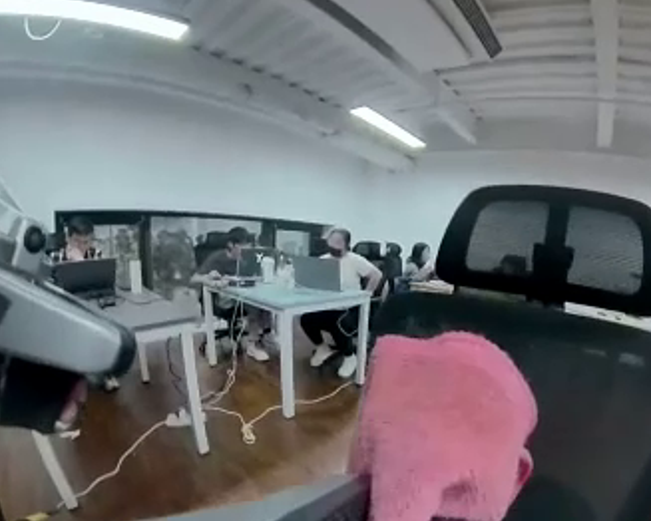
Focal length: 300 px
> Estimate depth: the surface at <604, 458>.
22 cm.
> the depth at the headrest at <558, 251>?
36 cm.
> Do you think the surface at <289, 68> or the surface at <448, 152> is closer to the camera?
The surface at <289, 68>.
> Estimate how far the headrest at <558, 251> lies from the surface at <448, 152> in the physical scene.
444 cm.
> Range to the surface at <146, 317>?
132 cm.
